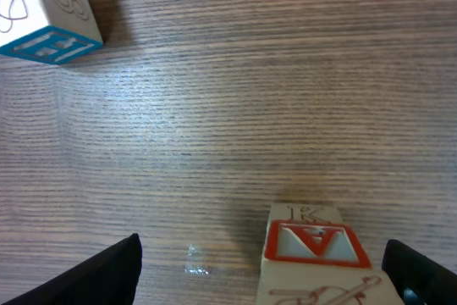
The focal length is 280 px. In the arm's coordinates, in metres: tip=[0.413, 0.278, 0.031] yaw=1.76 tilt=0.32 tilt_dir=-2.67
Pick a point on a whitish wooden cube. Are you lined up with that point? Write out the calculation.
Whitish wooden cube: at (46, 29)
Going straight down, the gripper lands at: (269, 213)
Gap right in the picture ≈ -0.084 m
Gap up in the picture ≈ 0.079 m
Picture right, in the arm's axes = (cos(yaw), sin(yaw)) = (cos(1.76), sin(1.76)) = (-0.188, 0.982)
Picture up, in the arm's axes = (-sin(yaw), cos(yaw)) = (-0.982, -0.188)
Move = gap right × picture right + gap up × picture up = -0.084 × (-0.188, 0.982) + 0.079 × (-0.982, -0.188) = (-0.062, -0.097) m
Target = tip + move = (0.413, 0.278) + (-0.062, -0.097) = (0.351, 0.181) m
Distance to move = √((-0.062)² + (-0.097)²) = 0.115 m
Lined up (within 0.02 m)? 0.115 ≥ 0.02, so no
